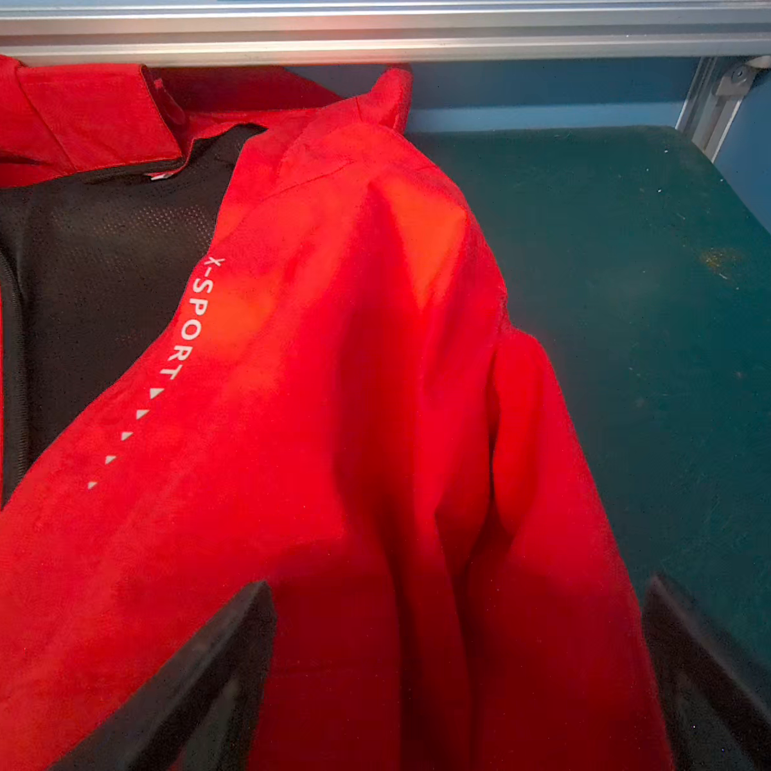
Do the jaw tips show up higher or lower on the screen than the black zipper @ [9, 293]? lower
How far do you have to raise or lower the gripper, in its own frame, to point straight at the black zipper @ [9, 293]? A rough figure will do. 1 cm up
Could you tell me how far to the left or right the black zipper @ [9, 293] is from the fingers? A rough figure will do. 23 cm left
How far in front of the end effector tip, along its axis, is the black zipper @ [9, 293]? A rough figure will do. 16 cm
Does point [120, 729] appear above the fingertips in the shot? no
